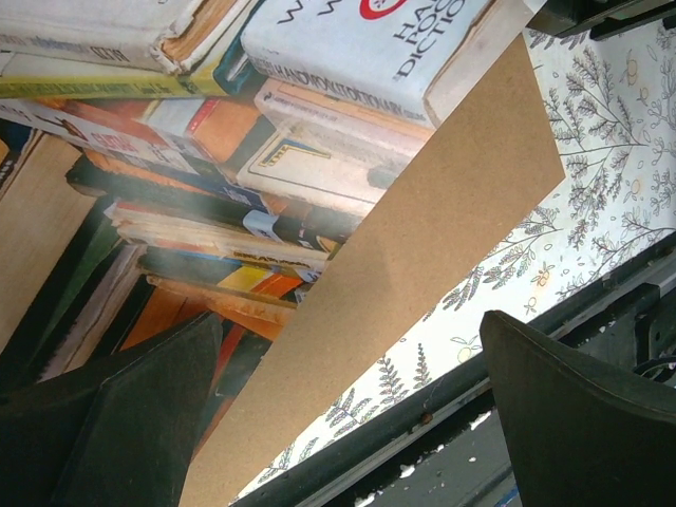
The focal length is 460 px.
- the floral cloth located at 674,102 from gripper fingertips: 27.2 cm
